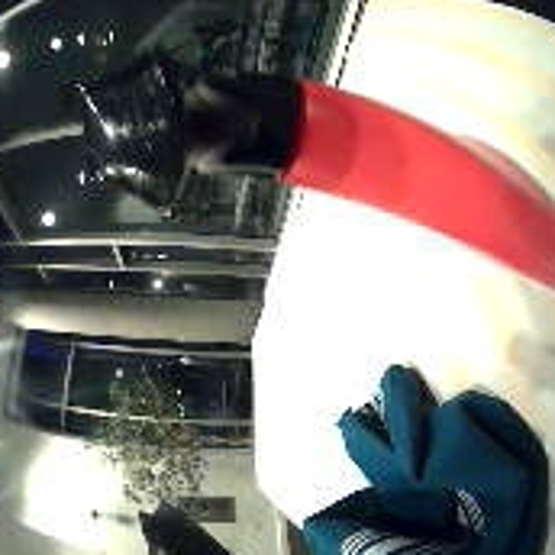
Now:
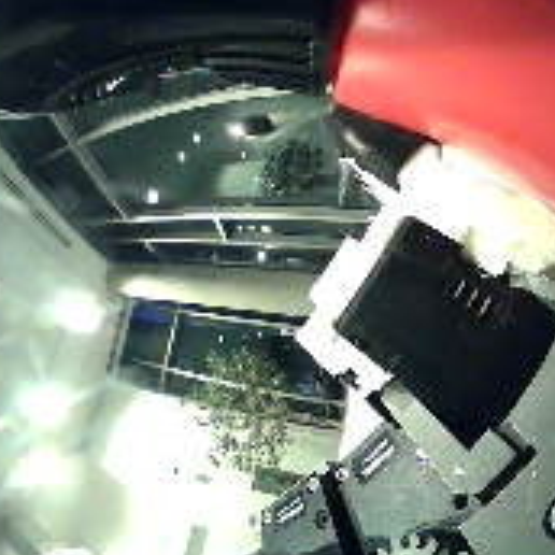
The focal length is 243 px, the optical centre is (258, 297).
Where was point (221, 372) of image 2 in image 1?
[125, 405]
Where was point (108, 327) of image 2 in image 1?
[2, 363]
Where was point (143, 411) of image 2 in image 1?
[47, 453]
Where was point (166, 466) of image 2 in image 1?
[83, 510]
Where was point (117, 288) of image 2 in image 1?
[11, 319]
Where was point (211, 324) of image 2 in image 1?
[108, 356]
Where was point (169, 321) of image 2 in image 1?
[65, 354]
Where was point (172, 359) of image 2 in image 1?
[70, 397]
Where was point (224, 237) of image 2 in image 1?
[121, 263]
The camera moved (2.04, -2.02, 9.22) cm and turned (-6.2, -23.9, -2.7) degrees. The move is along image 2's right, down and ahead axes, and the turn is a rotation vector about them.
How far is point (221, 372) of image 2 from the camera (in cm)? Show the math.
Same point in image 1: (125, 405)
Lens distortion: too large to triangulate
Estimated depth: about 261.1 cm
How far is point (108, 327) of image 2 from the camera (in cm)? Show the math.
Same point in image 1: (2, 363)
Lens distortion: too large to triangulate
Estimated depth: about 392.1 cm
